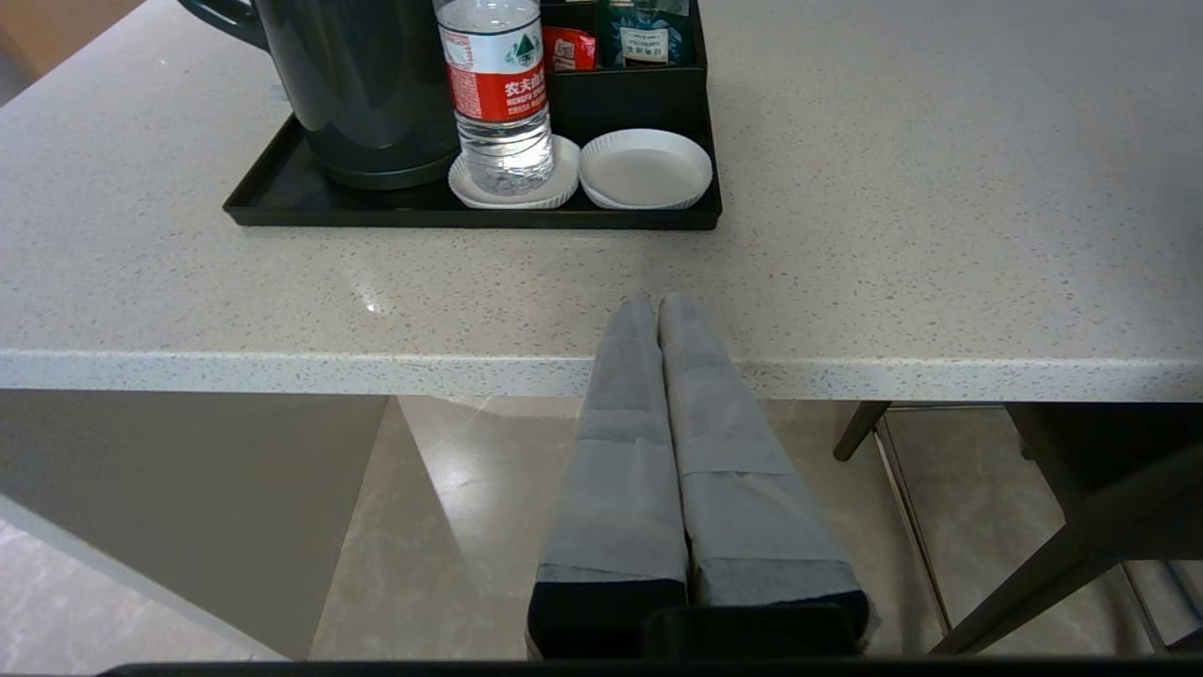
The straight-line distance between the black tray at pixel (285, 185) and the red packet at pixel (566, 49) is 24.2 centimetres.
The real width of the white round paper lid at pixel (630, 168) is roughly 9.9 centimetres.
